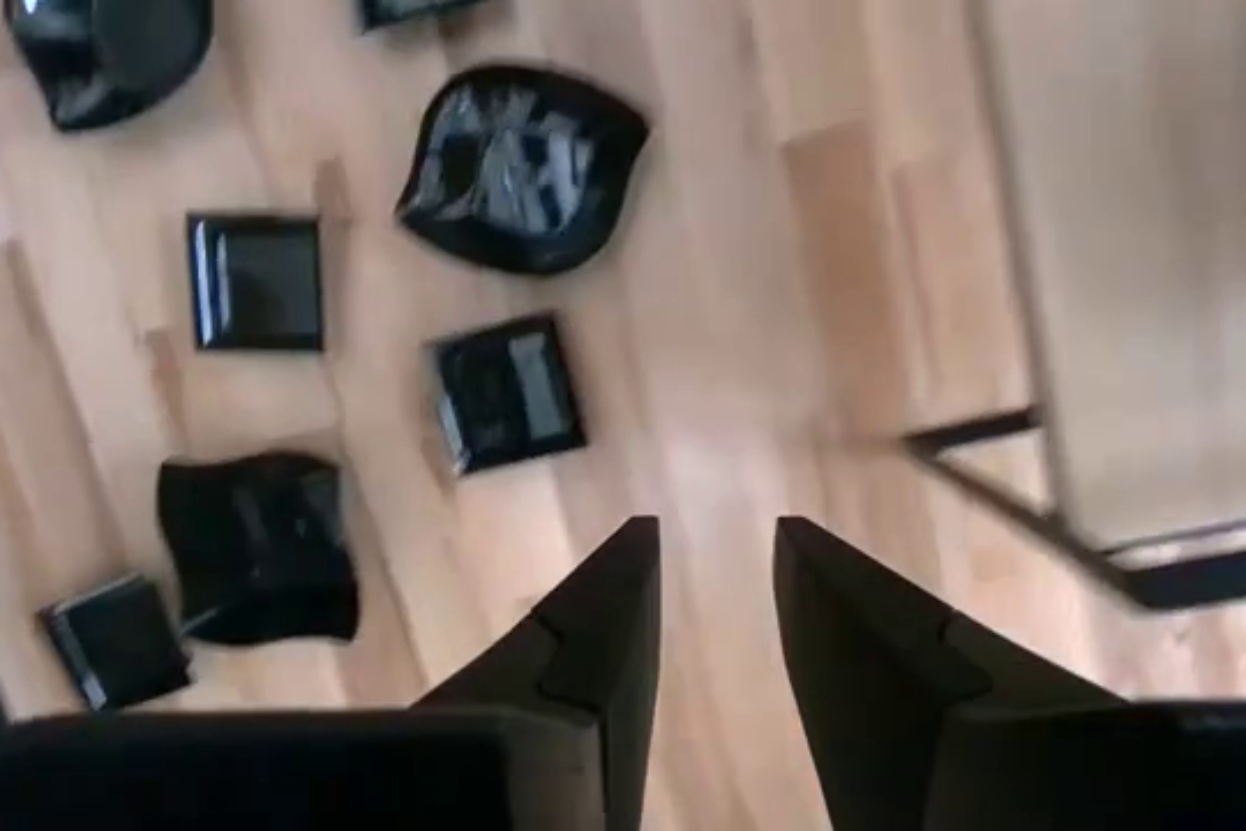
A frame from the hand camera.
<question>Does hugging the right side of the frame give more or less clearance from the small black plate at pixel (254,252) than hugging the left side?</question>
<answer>more</answer>
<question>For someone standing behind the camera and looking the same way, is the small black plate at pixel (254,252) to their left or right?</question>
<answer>left</answer>
